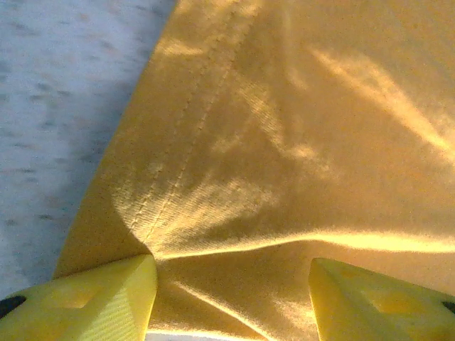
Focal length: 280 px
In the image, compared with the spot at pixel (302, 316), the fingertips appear higher.
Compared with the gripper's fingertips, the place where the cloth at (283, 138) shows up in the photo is higher.
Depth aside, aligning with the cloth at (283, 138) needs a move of 2 centimetres right and 4 centimetres up.
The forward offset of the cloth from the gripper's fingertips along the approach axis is 3 centimetres.
